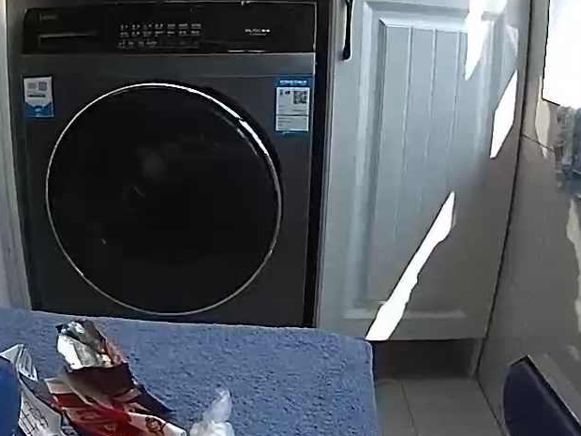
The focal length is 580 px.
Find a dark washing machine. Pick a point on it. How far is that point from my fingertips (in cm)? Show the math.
Where the fingertips would meet: pixel (267, 352), depth ≈ 12.9 cm
Dark washing machine: pixel (171, 122), depth ≈ 108.4 cm
Ahead = object depth - fingertip depth = 108.4 - 12.9 = 95.5 cm
Right of the fingertips ≈ -17.5 cm
Down from the fingertips ≈ -17.2 cm
Distance = √(ahead² + right² + down²) = √(95.5² + (-17.5)² + (-17.2)²) = 98.6 cm
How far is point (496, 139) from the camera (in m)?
1.124
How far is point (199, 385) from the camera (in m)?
0.524
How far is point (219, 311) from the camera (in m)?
1.199
